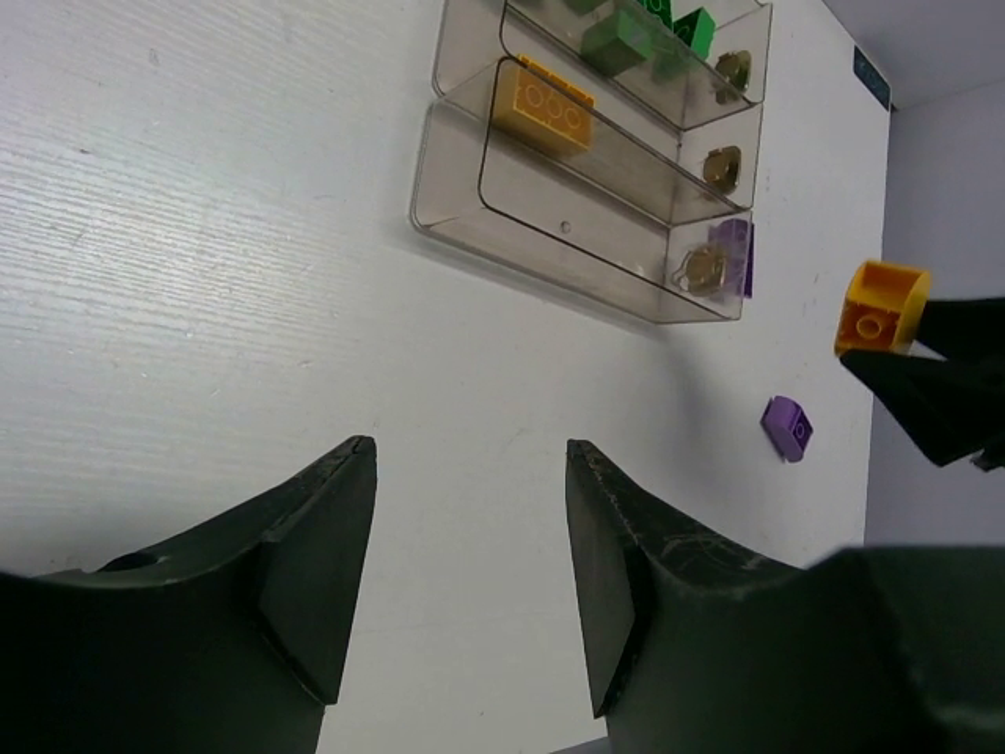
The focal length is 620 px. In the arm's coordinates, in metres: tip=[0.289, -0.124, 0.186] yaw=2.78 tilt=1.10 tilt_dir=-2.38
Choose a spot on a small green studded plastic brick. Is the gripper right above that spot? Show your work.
Small green studded plastic brick: at (619, 43)
Spot straight below the gripper: (236, 433)
Offset right in the image ≈ 0.219 m
Offset up in the image ≈ 0.250 m
Image right, in the arm's axes = (cos(yaw), sin(yaw)) = (cos(2.78), sin(2.78)) = (-0.935, 0.354)
Image up, in the arm's axes = (-sin(yaw), cos(yaw)) = (-0.354, -0.935)
Move = offset right × image right + offset up × image up = 0.219 × (-0.935, 0.354) + 0.250 × (-0.354, -0.935) = (-0.293, -0.156) m
New position = tip + move = (0.289, -0.124) + (-0.293, -0.156) = (-0.004, -0.280) m
Length of the move = √((-0.293)² + (-0.156)²) = 0.332 m
Lined up (within 0.02 m)? 0.332 ≥ 0.02, so no
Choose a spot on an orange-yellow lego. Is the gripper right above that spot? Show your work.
Orange-yellow lego: at (888, 294)
Spot straight below the gripper: (236, 433)
Offset right in the image ≈ 0.299 m
Offset up in the image ≈ 0.077 m
Image right, in the arm's axes = (cos(yaw), sin(yaw)) = (cos(2.78), sin(2.78)) = (-0.935, 0.354)
Image up, in the arm's axes = (-sin(yaw), cos(yaw)) = (-0.354, -0.935)
Move = offset right × image right + offset up × image up = 0.299 × (-0.935, 0.354) + 0.077 × (-0.354, -0.935) = (-0.307, 0.034) m
New position = tip + move = (0.289, -0.124) + (-0.307, 0.034) = (-0.018, -0.090) m
Length of the move = √((-0.307)² + 0.034²) = 0.309 m
Lined up (within 0.02 m)? 0.309 ≥ 0.02, so no
